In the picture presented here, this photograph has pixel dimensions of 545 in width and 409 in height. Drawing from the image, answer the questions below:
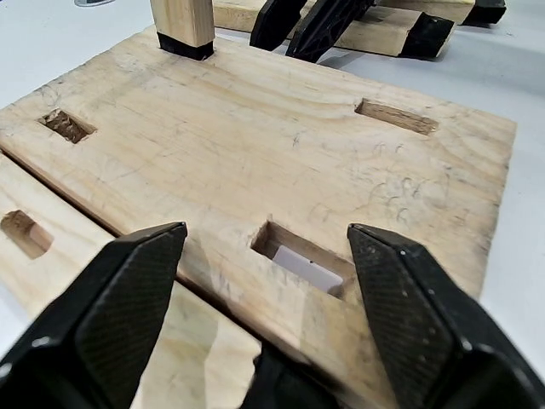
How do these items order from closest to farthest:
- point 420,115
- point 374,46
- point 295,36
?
point 420,115 < point 295,36 < point 374,46

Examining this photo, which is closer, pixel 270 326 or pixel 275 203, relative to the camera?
pixel 270 326

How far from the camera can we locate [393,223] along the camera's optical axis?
0.329ft

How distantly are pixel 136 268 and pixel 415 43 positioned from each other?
250 mm

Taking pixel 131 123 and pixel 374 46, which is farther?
pixel 374 46

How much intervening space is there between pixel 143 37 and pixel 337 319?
224mm

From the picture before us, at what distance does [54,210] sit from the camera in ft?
0.359

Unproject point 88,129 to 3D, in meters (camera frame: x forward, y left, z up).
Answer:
(0.137, 0.097, 0.046)

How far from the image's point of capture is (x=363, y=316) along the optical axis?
81 mm

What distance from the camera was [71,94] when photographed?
0.494 ft

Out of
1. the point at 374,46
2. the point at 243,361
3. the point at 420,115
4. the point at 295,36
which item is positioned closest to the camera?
the point at 243,361

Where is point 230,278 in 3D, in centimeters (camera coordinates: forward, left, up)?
(9.0, 1.4, -2.1)

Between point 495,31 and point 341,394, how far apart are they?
0.347 meters

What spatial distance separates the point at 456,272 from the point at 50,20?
428 mm

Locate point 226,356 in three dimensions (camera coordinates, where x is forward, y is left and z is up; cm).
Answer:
(7.9, 1.4, -4.3)

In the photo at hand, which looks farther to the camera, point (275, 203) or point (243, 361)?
point (275, 203)

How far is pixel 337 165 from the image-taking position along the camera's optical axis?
0.117 metres

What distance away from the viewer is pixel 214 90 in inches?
5.83

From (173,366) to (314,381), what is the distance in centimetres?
4.3

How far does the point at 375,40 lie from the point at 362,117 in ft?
0.407

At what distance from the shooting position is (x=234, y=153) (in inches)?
4.81

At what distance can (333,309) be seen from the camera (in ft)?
0.274

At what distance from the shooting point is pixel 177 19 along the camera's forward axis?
0.497 feet
